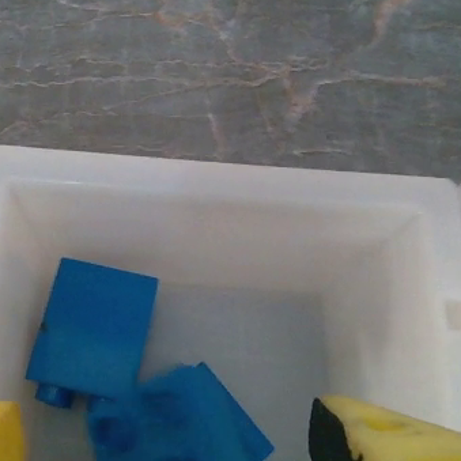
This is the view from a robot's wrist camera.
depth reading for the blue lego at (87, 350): 15.6 cm
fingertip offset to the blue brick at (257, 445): right 2.7 cm / down 4.7 cm / forward 3.8 cm
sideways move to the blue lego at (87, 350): left 2.2 cm
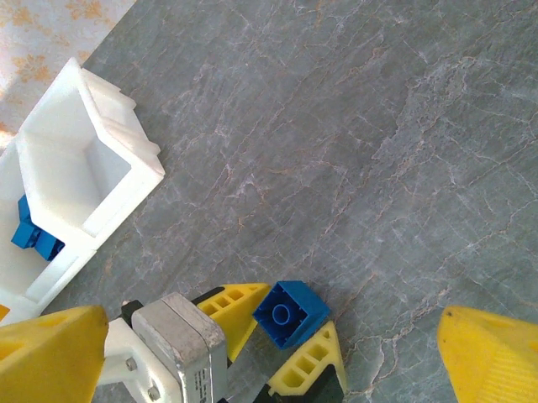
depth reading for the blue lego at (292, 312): 21.8 cm
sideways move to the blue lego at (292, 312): right 1.3 cm
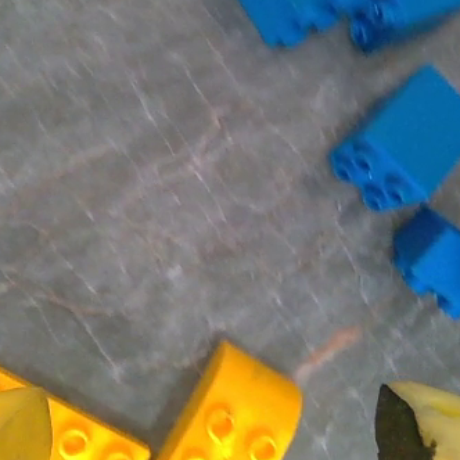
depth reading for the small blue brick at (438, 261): 18.3 cm
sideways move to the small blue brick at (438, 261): right 7.7 cm
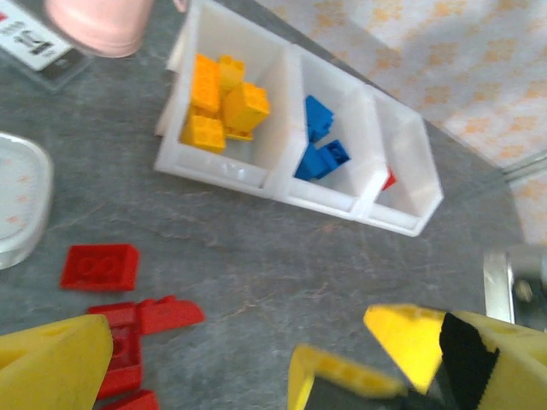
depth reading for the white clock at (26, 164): 23.3 cm
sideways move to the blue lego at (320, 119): right 5.4 cm
